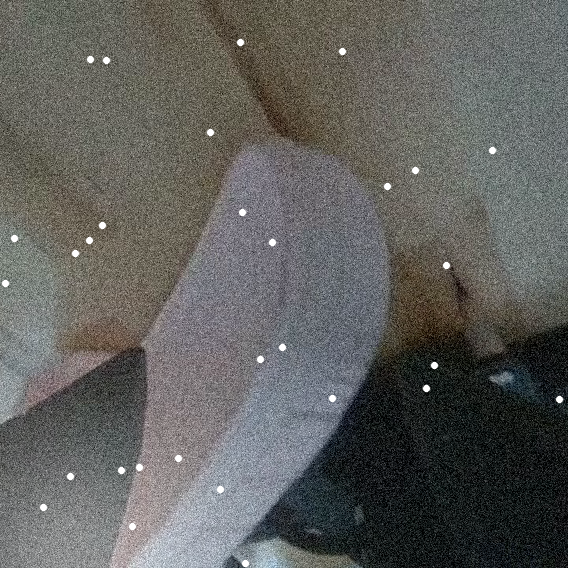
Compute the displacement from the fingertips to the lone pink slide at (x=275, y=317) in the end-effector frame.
Left by 0.1 cm, up by 1.6 cm, back by 0.5 cm
